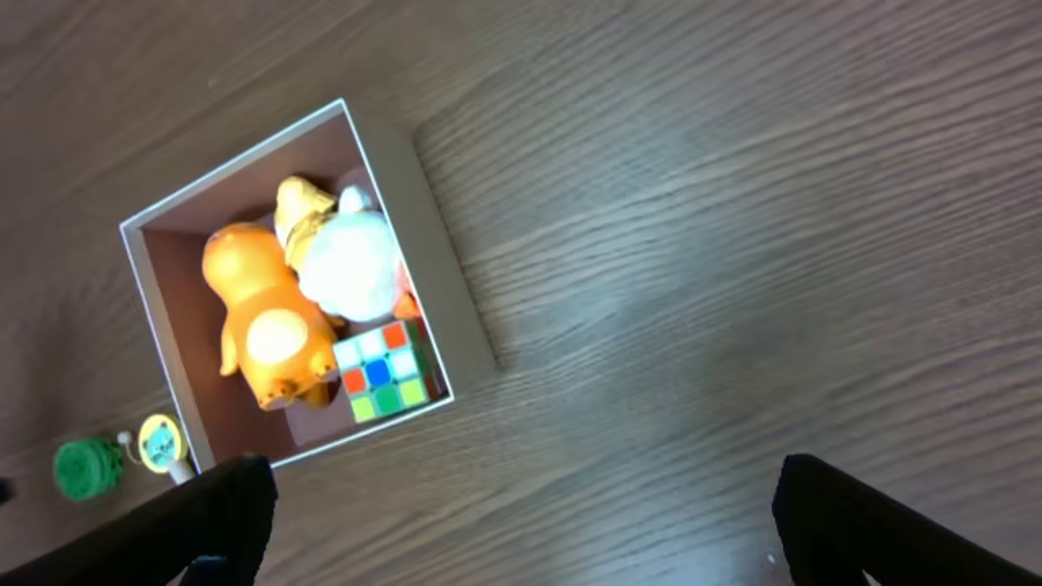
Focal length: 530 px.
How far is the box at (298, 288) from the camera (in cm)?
36.8
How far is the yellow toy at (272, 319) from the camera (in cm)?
38.9
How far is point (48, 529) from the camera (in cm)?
50.7
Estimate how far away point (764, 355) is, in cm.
34.1
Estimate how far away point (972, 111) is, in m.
0.31
